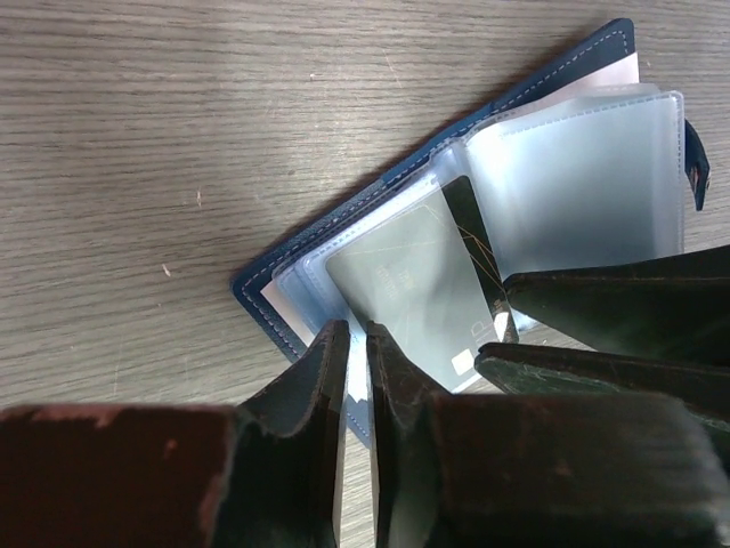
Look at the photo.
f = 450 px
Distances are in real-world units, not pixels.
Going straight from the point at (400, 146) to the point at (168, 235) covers 7.4 cm.
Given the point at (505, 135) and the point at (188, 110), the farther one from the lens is the point at (505, 135).
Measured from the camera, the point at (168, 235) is 12.1 cm away.
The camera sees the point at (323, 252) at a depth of 13.6 cm.
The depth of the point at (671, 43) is 17.5 cm.
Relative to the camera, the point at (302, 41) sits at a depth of 11.6 cm.
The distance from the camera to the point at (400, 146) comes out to 14.1 cm.
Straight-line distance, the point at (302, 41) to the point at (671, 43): 15.2 cm.
